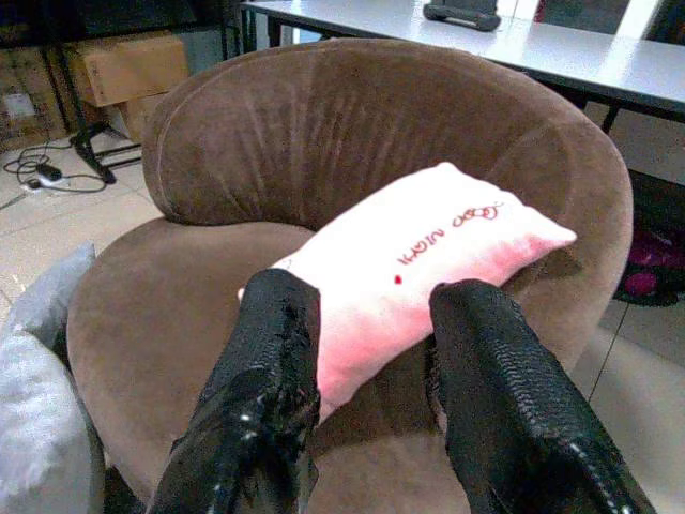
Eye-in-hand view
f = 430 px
[request] Say which is more distant from the camera: pixel [348, 407] or pixel [473, 203]. Answer in a sentence.
[reply] Ranking pixel [348, 407] and pixel [473, 203] by depth, the farther comes out as pixel [348, 407].
[request] What is the distance between the camera and pixel [385, 59]? Measure in cm. Answer in a sentence.
[reply] Seen from the camera, pixel [385, 59] lies at a depth of 78.2cm.
[request] Camera-to-pixel [576, 148] range? Measure in cm. Answer in a sentence.
[reply] Measured from the camera, pixel [576, 148] is 55.7cm away.
[request] From this vantage point, how far off is pixel [48, 194]? Measure in cm. Answer in a sentence.
[reply] Along the camera's viewing axis, pixel [48, 194] is 163.0cm out.
